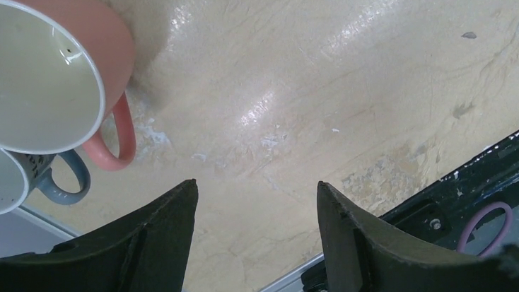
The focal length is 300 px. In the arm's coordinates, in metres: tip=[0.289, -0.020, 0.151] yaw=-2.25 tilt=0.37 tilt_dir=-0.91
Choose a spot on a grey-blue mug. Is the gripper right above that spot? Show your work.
Grey-blue mug: pixel (7, 173)
Going straight down, the gripper lands at: (249, 91)
Error right in the picture ≈ -0.163 m
Error up in the picture ≈ -0.025 m
Picture right, in the arm's axes = (cos(yaw), sin(yaw)) = (cos(-2.25), sin(-2.25)) = (-0.628, -0.778)
Picture up, in the arm's axes = (-sin(yaw), cos(yaw)) = (0.778, -0.628)
Move = error right · picture right + error up · picture up = -0.163 · (-0.628, -0.778) + (-0.025) · (0.778, -0.628) = (0.083, 0.143) m
New position = tip + move = (0.289, -0.020) + (0.083, 0.143) = (0.372, 0.123) m
Distance to move = √(0.083² + 0.143²) = 0.165 m
Lined up (within 0.02 m)? 0.165 ≥ 0.02, so no
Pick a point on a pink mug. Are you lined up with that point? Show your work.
Pink mug: pixel (53, 48)
Going straight down, the gripper lands at: (249, 91)
Error right in the picture ≈ -0.152 m
Error up in the picture ≈ 0.042 m
Picture right, in the arm's axes = (cos(yaw), sin(yaw)) = (cos(-2.25), sin(-2.25)) = (-0.628, -0.778)
Picture up, in the arm's axes = (-sin(yaw), cos(yaw)) = (0.778, -0.628)
Move = error right · picture right + error up · picture up = -0.152 · (-0.628, -0.778) + 0.042 · (0.778, -0.628) = (0.128, 0.092) m
New position = tip + move = (0.289, -0.020) + (0.128, 0.092) = (0.417, 0.072) m
Distance to move = √(0.128² + 0.092²) = 0.158 m
Lined up (within 0.02 m)? 0.158 ≥ 0.02, so no
